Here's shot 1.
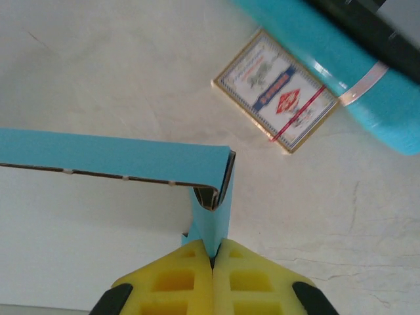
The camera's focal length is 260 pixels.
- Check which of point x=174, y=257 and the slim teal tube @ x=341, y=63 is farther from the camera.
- Looks like the slim teal tube @ x=341, y=63.
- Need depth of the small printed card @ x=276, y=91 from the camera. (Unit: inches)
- The depth is 8.2 in.
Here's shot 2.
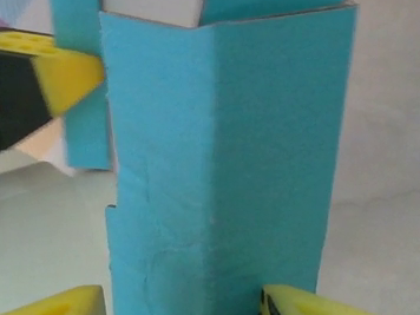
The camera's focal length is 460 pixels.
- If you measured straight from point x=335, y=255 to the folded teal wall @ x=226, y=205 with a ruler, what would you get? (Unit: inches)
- They're about 17.0 in apart.
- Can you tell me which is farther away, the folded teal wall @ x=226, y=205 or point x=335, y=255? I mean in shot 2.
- Point x=335, y=255 is the more distant one.
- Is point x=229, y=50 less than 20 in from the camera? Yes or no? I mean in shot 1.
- Yes.
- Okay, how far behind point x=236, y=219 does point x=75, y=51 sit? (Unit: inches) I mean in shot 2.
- Point x=75, y=51 is farther by 6.4 in.
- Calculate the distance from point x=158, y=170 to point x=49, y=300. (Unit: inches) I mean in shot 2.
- The distance is about 1.2 in.
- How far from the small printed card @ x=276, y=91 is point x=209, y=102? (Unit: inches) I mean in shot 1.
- Straight line: 2.3 in.
